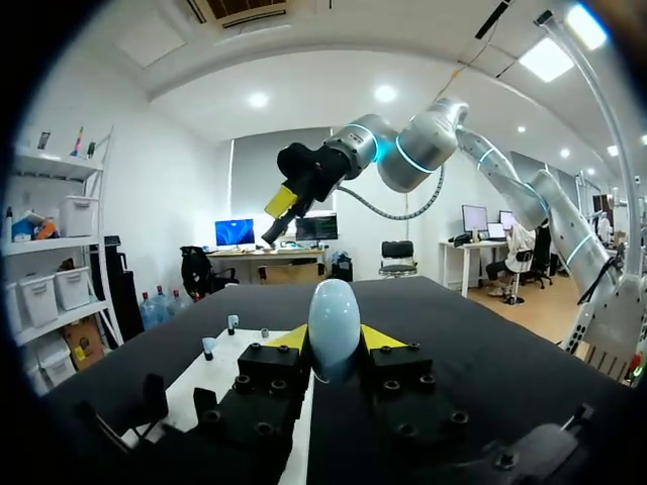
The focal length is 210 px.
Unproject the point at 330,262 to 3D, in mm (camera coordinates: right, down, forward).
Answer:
(-47, 201, 2771)

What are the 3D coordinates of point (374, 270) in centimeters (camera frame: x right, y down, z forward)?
(54.3, 31.3, 279.0)

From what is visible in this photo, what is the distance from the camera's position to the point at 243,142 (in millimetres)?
2807

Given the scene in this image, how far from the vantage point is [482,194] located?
2.614 m

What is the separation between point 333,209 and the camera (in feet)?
9.140

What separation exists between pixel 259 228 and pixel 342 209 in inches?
46.75

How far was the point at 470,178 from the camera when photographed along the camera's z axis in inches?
102.55

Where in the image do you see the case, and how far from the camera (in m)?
[334, 325], 0.090 m

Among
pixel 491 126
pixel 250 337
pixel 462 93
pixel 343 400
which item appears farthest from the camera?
pixel 491 126

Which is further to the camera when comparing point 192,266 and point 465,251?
point 465,251

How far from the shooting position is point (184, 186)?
214.5 cm

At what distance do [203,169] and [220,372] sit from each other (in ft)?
10.327

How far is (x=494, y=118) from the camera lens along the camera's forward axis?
1.902m

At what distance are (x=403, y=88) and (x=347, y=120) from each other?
39.67 inches

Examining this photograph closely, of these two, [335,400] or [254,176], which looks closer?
[335,400]

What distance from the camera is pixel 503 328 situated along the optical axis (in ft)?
0.794

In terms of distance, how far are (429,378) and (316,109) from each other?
9.314 feet

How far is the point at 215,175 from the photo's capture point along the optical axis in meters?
2.822
